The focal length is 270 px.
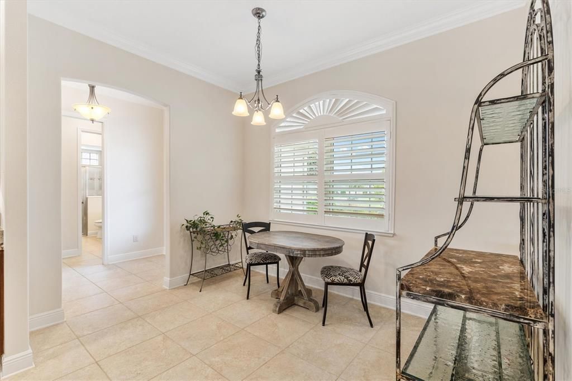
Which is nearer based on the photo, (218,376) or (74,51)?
(218,376)

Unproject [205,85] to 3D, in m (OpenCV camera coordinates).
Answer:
(-1.21, -1.58, 4.09)

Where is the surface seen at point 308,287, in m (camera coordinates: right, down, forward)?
(0.31, 1.33, 3.76)

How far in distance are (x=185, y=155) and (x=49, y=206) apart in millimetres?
1628

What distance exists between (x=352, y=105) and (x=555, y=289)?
9.68 ft

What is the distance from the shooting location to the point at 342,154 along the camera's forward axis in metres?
3.50

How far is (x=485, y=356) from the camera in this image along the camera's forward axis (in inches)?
37.7

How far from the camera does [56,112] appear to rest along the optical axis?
2.71 meters

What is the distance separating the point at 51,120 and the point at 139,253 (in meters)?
3.23

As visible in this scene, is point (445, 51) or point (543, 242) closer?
point (543, 242)

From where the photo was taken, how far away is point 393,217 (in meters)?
3.08

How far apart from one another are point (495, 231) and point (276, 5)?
9.60ft

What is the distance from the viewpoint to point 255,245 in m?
2.92

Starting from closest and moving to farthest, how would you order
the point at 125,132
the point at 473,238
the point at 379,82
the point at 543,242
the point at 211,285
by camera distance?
the point at 543,242, the point at 473,238, the point at 379,82, the point at 211,285, the point at 125,132

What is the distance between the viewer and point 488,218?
255 cm

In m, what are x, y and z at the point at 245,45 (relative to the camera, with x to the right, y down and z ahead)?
(-0.49, -1.75, 3.29)

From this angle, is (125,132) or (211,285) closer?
(211,285)

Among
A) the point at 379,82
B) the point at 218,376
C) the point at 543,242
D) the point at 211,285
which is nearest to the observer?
the point at 543,242

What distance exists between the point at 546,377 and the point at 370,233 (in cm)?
242

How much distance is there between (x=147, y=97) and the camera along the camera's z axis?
11.3 ft

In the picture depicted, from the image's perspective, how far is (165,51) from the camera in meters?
3.45

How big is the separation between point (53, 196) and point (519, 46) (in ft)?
15.1

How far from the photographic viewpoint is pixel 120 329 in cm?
261
